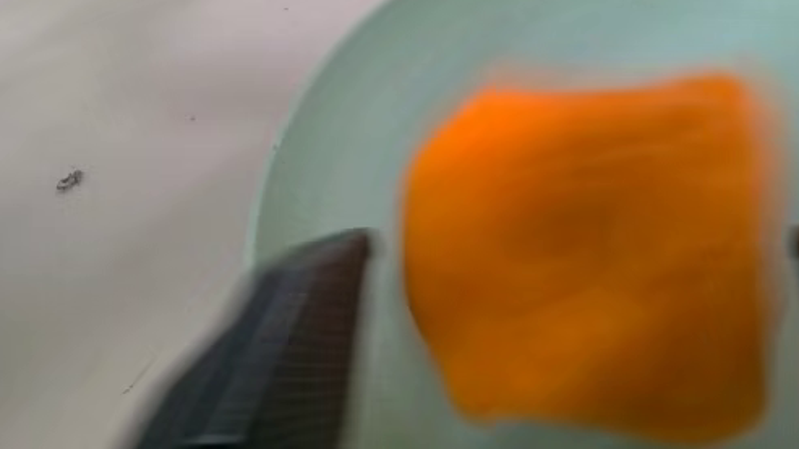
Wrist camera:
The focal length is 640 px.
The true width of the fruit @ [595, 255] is 55 mm.
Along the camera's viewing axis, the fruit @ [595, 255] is 90 mm out.
